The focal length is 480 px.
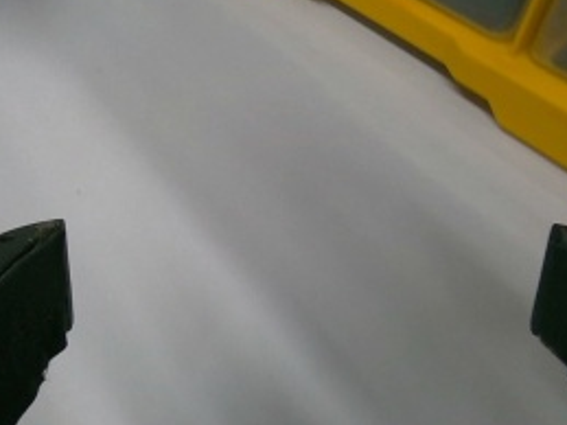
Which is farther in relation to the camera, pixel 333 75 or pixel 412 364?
pixel 333 75

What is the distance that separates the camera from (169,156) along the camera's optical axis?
195 millimetres

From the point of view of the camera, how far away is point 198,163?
193 mm

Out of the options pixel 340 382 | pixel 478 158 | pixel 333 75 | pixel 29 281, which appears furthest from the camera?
pixel 333 75

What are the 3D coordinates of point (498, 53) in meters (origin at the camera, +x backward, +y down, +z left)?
(-0.189, -0.062, -0.084)

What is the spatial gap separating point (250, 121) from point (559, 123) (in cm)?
11.8

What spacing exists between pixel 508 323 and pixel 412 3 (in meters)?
0.139

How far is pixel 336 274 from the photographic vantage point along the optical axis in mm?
165

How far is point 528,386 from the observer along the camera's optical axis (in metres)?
0.145

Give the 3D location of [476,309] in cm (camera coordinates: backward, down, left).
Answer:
(-15.9, 3.1, -6.2)

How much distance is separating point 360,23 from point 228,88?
79 mm

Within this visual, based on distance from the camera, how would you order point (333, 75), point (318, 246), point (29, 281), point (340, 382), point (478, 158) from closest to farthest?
point (29, 281), point (340, 382), point (318, 246), point (478, 158), point (333, 75)

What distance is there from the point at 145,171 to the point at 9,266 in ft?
0.413

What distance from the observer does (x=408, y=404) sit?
0.467 ft

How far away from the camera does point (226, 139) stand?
0.656 feet

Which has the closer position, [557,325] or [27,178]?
[557,325]

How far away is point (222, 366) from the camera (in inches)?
5.82

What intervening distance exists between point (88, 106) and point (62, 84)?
23 mm

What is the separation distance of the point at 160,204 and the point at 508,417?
0.134m

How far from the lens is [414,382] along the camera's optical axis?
146 millimetres

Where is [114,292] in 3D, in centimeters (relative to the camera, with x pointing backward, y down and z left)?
(-16.1, 2.7, 5.8)

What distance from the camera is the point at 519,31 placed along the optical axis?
7.18 inches
